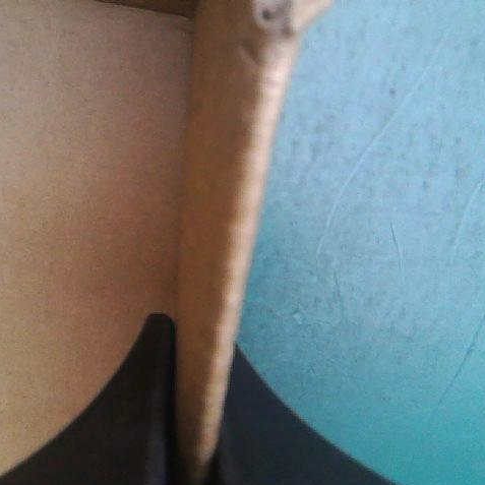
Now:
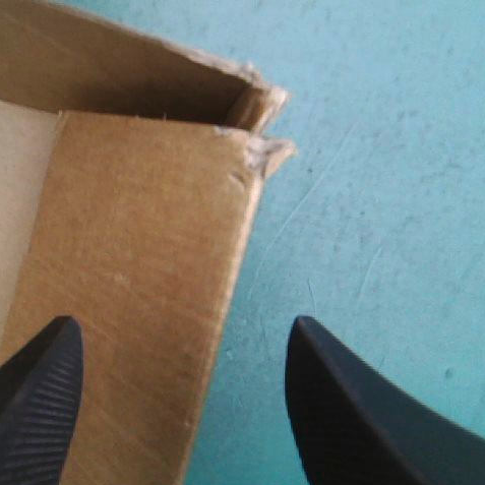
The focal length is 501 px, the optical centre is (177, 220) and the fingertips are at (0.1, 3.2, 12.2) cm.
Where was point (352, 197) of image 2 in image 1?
[445, 122]
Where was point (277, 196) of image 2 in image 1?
[351, 125]
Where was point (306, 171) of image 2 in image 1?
[387, 93]
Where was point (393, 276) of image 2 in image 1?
out of view
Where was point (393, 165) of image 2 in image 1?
out of view
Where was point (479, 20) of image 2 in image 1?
out of view
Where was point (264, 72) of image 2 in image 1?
out of view
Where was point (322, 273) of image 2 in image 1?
[409, 216]
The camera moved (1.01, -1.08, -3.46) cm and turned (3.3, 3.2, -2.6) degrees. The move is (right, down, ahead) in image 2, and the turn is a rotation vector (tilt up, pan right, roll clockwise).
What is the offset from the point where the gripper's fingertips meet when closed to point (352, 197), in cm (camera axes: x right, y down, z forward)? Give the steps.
In image 1: (445, 122)
Lens distortion: small
Without the rotation = (445, 122) rotated by (-3.3, -3.2, 2.6) degrees = (411, 165)
Parallax in x = 411 - 352 = 59 px
Pixels from centre = 411 - 177 = 234 px
Depth = (focal length * move right - pixels from centre * move ahead) / parallax = (501 * 1.01 - 234 * (-3.46)) / 59 = (506.01 - (-809.64)) / 59 = 1315.65 / 59 = 22.3 cm
Right of the camera = (x - centre x) * depth / focal length = (352 - 177) * 22.3 / 501 = 7.8 cm
Down from the camera = (y - centre y) * depth / focal length = (197 - 220) * 22.3 / 501 = -1.0 cm
From the fingertips = (right, down, depth) - fingertips = (7.8, -1.0, 22.3) - (0.1, 3.2, 12.2) = (7.7, -4.2, 10.1) cm
Between the fingers? no
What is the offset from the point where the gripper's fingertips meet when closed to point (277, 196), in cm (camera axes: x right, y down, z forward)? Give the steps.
In image 1: (351, 125)
Lens distortion: small
Without the rotation = (351, 125) rotated by (-3.3, -3.2, 2.6) degrees = (322, 163)
Parallax in x = 322 - 277 = 45 px
Pixels from centre = 322 - 177 = 145 px
Depth = (focal length * move right - pixels from centre * move ahead) / parallax = (501 * 1.01 - 145 * (-3.46)) / 45 = (506.01 - (-501.7)) / 45 = 1007.71 / 45 = 22.4 cm
Right of the camera = (x - centre x) * depth / focal length = (277 - 177) * 22.4 / 501 = 4.5 cm
Down from the camera = (y - centre y) * depth / focal length = (196 - 220) * 22.4 / 501 = -1.1 cm
From the fingertips = (right, down, depth) - fingertips = (4.5, -1.1, 22.4) - (0.1, 3.2, 12.2) = (4.4, -4.3, 10.2) cm
Between the fingers? no
